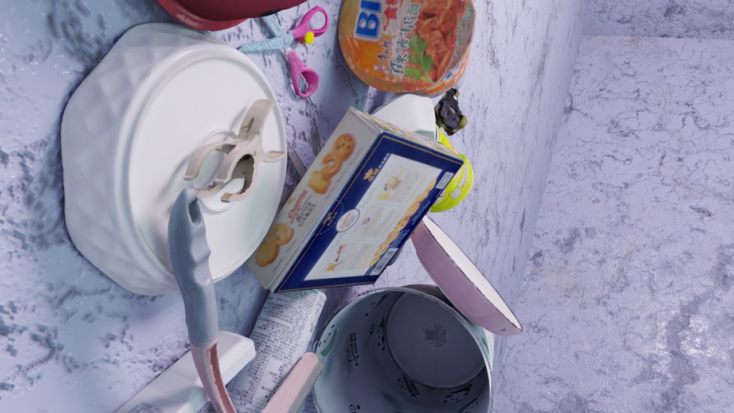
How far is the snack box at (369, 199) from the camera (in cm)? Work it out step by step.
Opposite edges: (396, 126), (284, 291)
True size across the line of sight ≈ 20.0 cm
Apparent size = √((396 − 284)² + (291 − 126)²) = 199 px
Focal length ≈ 530 px
Distance = focal length × true size ÷ apparent size = 530 × 20.0 ÷ 199 = 53.3 cm
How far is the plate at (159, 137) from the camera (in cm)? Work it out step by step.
Opposite edges: (172, 23), (172, 293)
True size across the line of sight ≈ 20.5 cm
Apparent size = 293 − 23 = 270 px
Distance = focal length × true size ÷ apparent size = 530 × 20.5 ÷ 270 = 40.2 cm
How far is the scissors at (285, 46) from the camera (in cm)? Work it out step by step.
Opposite edges: (241, 45), (309, 96)
True size across the line of sight ≈ 8.0 cm
Apparent size = √((309 − 241)² + (96 − 45)²) = 85 px
Distance = focal length × true size ÷ apparent size = 530 × 8.0 ÷ 85 = 49.9 cm
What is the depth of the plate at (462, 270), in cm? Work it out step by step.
Opposite edges: (418, 224), (513, 335)
True size across the line of sight ≈ 18.2 cm
Apparent size = √((513 − 418)² + (335 − 224)²) = 146 px
Distance = focal length × true size ÷ apparent size = 530 × 18.2 ÷ 146 = 66.1 cm
